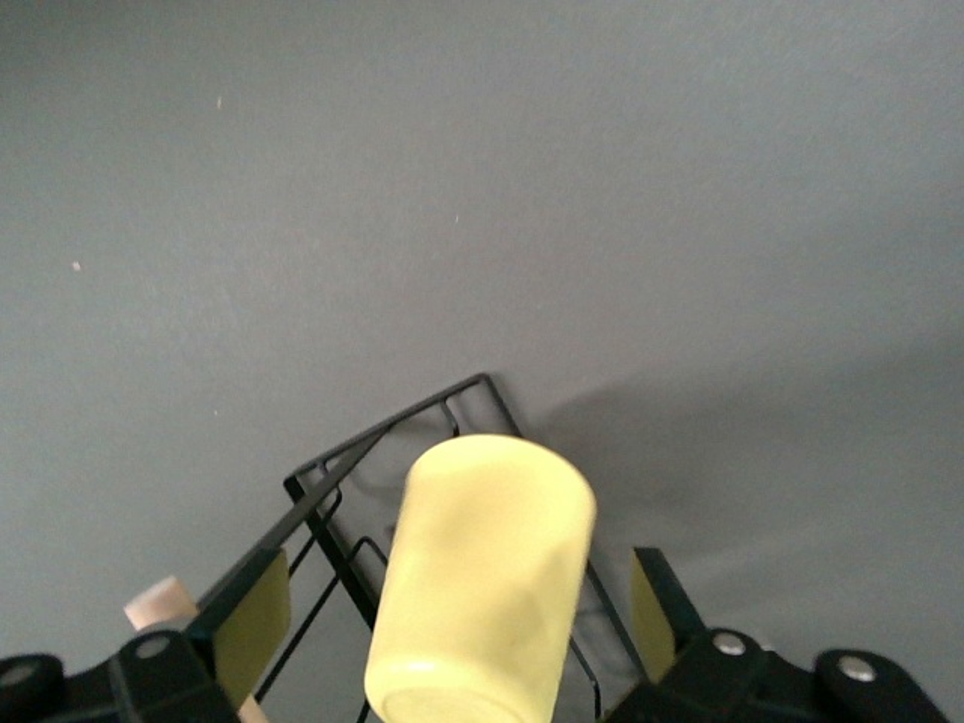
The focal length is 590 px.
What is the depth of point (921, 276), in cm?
26.7
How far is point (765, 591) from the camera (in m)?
0.308
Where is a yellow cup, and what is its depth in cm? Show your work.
Pixel: (490, 550)
Endpoints: (389, 566), (575, 606)
Size in pixels = sqrt((575 - 389)**2 + (606 - 566)**2) = 190 px
Physical size ~ 6.3 cm
Distance = focal length * physical size / size in pixels = 590 * 6.3 / 190 = 19.6 cm
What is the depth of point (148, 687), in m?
0.095
